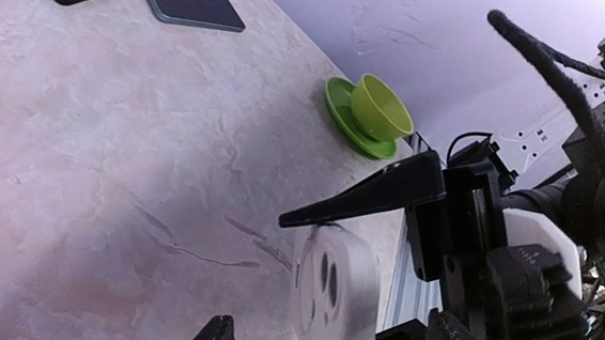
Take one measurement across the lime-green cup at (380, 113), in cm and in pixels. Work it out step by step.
True size: about 9.4 cm
Endpoints: (356, 86), (399, 136)
Apparent size = sqrt((399 - 356)^2 + (136 - 86)^2) = 66 px
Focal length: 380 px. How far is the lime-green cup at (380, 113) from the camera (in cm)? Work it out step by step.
Distance = focal length * true size / apparent size = 380 * 9.4 / 66 = 54.1 cm
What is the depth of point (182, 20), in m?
0.387
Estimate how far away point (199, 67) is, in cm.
37.4
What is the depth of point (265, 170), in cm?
35.6
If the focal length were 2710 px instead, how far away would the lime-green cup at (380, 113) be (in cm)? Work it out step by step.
Distance = focal length * true size / apparent size = 2710 * 9.4 / 66 = 386.0 cm
